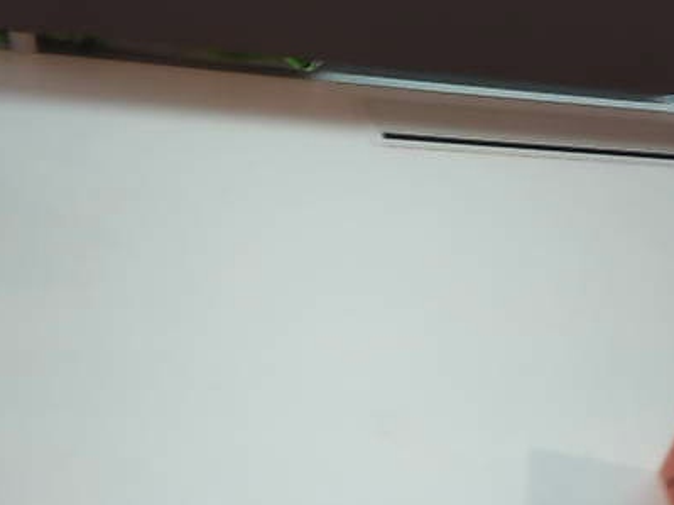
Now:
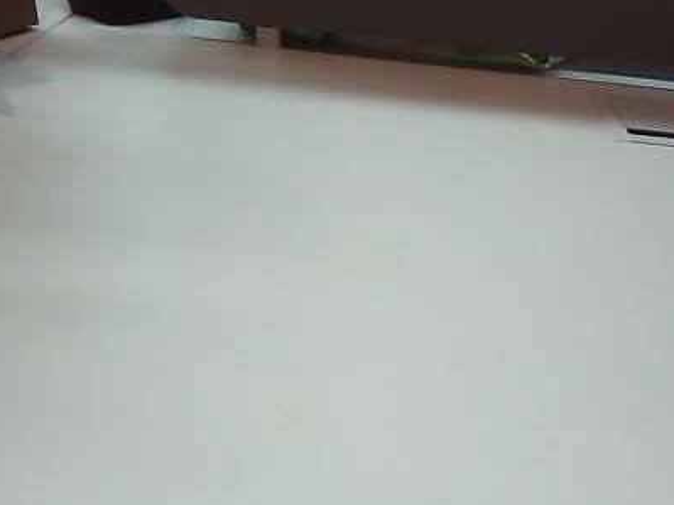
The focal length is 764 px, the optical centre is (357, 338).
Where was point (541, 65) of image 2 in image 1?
[304, 68]
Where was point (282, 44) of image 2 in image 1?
[39, 50]
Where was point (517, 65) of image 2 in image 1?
[282, 68]
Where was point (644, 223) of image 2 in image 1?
[395, 227]
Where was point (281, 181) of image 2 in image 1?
[42, 205]
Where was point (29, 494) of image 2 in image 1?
out of view
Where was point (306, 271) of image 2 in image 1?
[72, 301]
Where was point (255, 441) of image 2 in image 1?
[23, 486]
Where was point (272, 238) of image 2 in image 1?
[35, 269]
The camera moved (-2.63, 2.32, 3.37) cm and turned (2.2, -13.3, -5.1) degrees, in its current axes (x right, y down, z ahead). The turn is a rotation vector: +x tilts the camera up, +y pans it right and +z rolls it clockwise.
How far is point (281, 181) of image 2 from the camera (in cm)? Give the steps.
Match in image 1: (42, 205)
Lens distortion: small
Corrected for the turn = (42, 205) rotated by (-2.2, 13.3, 5.1) degrees = (246, 224)
Parallax in y = 224 − 181 = 43 px
Pixels from centre = 224 − 338 = -114 px
Depth = (focal length × move down − pixels from centre × move ahead) ÷ parallax = (764 × 2.32 − (-114) × 3.37) ÷ 43 = (1772.48 − (-384.18)) ÷ 43 = 2156.66 ÷ 43 = 50.2 cm
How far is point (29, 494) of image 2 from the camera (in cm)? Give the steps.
Match in image 1: out of view, so can't triangulate
Depth by eye ≈ 27.2 cm
